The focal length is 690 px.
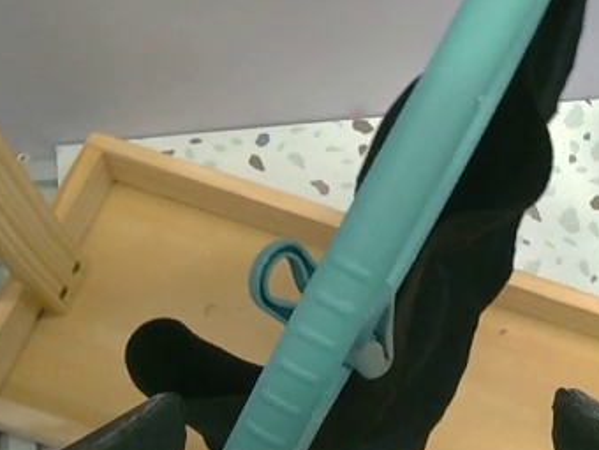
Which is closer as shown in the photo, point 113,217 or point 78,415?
point 78,415

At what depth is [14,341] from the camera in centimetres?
54.4

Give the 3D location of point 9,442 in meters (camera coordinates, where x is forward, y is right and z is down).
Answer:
(0.551, -0.220, 0.167)

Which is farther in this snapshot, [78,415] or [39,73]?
[39,73]

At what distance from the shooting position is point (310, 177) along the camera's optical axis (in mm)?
648

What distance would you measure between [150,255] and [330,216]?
155 millimetres

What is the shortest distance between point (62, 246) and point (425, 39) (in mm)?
338

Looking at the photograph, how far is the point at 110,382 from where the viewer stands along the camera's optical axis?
1.798 ft

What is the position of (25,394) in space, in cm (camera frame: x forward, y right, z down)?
(54.3, -20.4, 12.9)

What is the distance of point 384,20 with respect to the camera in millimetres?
570

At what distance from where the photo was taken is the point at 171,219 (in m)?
0.615

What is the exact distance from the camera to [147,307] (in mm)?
576

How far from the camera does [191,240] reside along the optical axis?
0.605 metres

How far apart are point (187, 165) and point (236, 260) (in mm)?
88

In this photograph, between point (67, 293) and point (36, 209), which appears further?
point (67, 293)

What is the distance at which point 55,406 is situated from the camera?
539 mm

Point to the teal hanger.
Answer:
(362,297)

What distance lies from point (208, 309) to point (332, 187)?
0.528 feet
